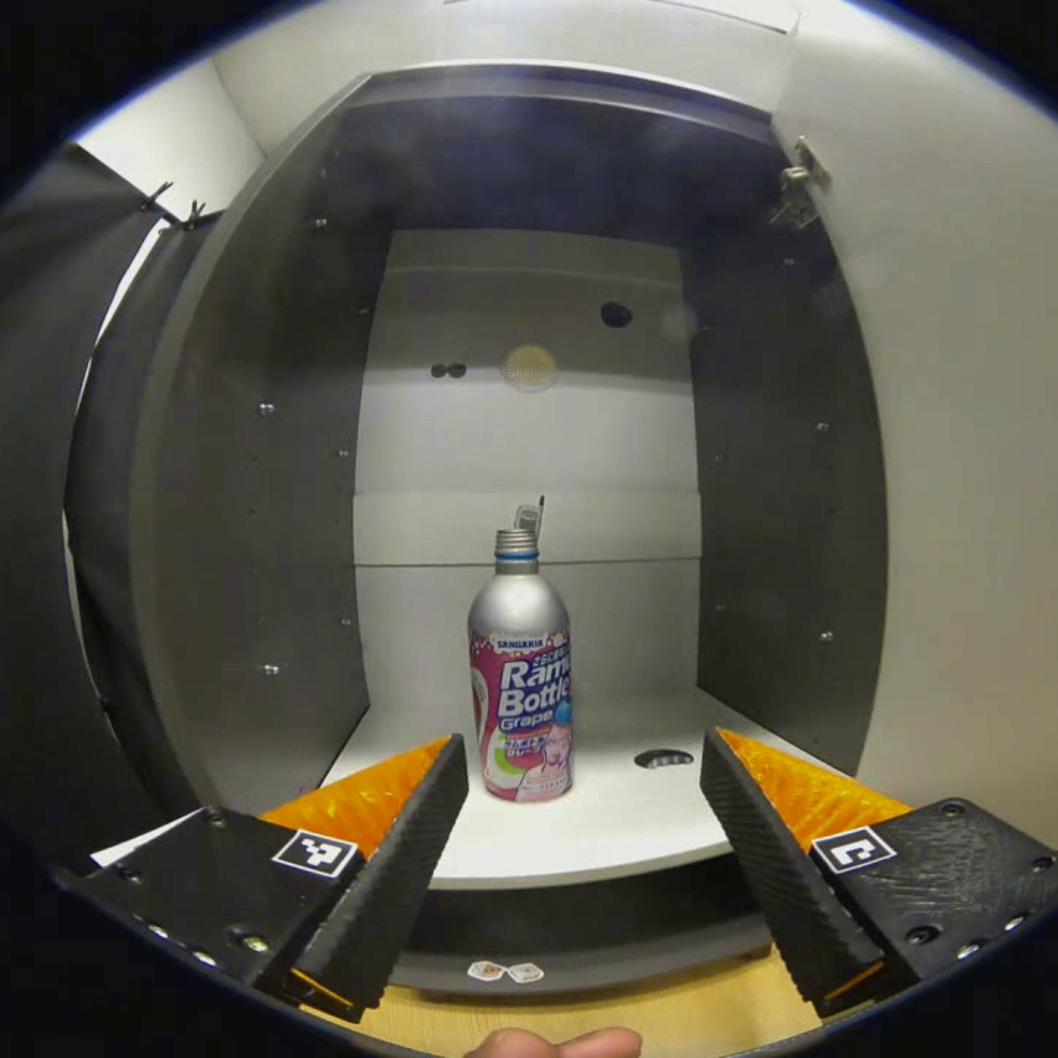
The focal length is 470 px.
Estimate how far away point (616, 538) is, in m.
0.48
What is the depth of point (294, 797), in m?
0.20
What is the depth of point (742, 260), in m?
0.37
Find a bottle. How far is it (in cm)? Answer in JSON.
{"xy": [516, 614], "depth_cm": 25.7}
